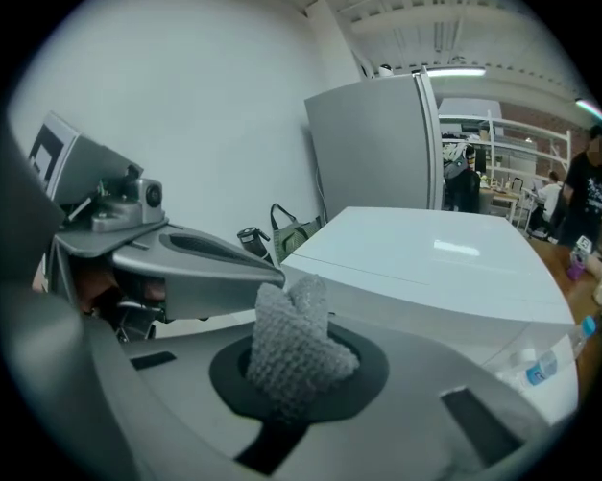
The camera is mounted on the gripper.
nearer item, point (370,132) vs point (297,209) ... point (370,132)
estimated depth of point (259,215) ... 0.596 m
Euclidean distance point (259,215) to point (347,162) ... 0.461 m
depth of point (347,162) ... 0.603 m
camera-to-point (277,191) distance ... 0.655 m
